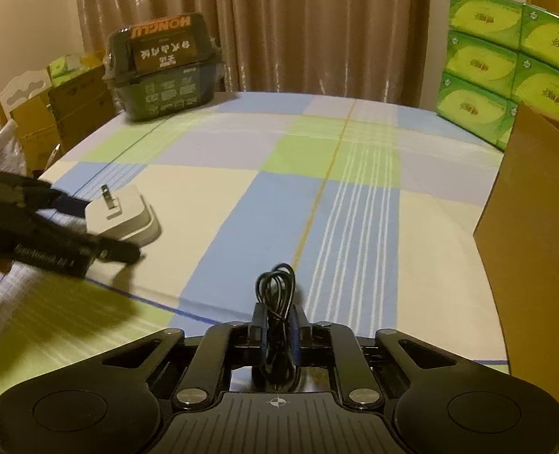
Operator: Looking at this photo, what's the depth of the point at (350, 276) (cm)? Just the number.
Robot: 20.2
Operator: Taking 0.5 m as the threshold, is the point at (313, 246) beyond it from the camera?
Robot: Nope.
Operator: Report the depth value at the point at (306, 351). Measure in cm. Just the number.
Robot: 9.3
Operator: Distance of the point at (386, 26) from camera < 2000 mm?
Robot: Yep.
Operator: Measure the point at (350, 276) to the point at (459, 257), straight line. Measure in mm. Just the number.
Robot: 97
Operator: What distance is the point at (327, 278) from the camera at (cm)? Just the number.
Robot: 20.2
